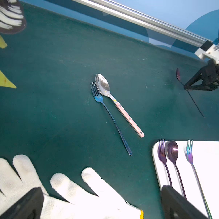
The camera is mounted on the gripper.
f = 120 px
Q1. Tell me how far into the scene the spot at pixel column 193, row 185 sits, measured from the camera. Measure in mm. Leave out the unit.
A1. 321

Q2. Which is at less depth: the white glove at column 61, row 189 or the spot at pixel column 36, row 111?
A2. white glove at column 61, row 189

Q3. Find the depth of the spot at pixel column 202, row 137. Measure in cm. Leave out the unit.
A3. 41.6

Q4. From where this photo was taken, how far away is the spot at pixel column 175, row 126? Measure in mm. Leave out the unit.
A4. 396

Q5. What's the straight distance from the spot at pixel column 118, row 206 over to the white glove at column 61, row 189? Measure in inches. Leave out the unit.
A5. 4.5

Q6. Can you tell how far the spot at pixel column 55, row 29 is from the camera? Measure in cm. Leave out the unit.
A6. 40.9

